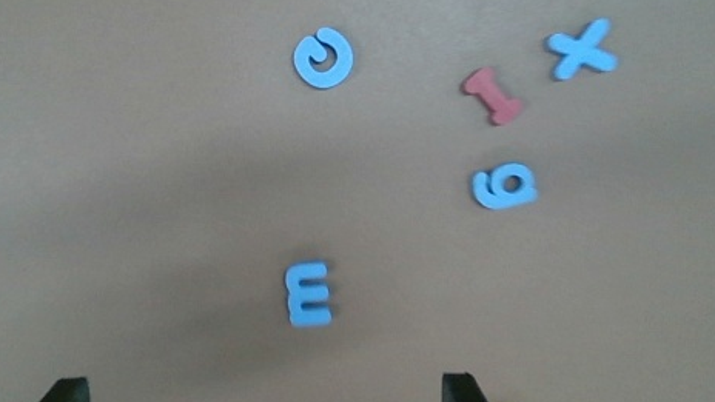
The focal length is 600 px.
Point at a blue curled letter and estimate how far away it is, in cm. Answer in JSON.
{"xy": [490, 191], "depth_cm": 34.4}
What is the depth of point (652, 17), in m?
0.331
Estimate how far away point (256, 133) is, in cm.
34.8
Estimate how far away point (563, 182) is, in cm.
34.6
